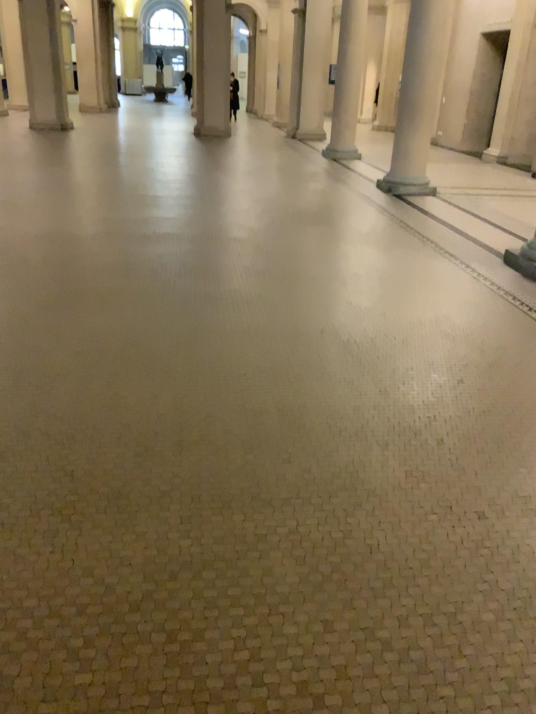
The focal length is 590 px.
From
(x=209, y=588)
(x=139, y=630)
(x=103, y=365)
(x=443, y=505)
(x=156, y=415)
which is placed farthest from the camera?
(x=103, y=365)

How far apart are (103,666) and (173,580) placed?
36 centimetres

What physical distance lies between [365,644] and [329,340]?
7.60ft

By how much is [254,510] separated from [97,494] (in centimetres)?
62

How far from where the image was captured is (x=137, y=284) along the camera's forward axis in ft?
15.3

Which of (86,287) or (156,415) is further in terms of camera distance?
(86,287)

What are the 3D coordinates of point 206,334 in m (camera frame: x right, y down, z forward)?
(-0.39, -0.09, 3.87)

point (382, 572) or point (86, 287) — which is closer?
point (382, 572)

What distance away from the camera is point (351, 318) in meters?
4.25

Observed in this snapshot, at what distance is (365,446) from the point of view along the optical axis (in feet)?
9.00

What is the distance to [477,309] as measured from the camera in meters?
4.53

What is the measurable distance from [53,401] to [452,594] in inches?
80.6

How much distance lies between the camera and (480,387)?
3.33m

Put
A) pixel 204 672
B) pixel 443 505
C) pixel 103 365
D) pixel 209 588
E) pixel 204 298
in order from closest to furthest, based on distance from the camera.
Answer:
1. pixel 204 672
2. pixel 209 588
3. pixel 443 505
4. pixel 103 365
5. pixel 204 298

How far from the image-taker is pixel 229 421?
289 centimetres

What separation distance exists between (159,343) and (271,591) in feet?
6.84

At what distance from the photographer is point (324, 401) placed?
10.2ft

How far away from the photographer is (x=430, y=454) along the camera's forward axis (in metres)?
2.70

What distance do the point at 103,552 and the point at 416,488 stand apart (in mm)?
1265

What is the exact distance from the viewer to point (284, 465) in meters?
2.57

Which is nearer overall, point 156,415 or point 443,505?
point 443,505

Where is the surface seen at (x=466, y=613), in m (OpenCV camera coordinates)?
(0.63, 0.84, 1.88)

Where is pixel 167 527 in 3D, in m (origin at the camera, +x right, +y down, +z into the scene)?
(-0.37, 0.66, 2.18)
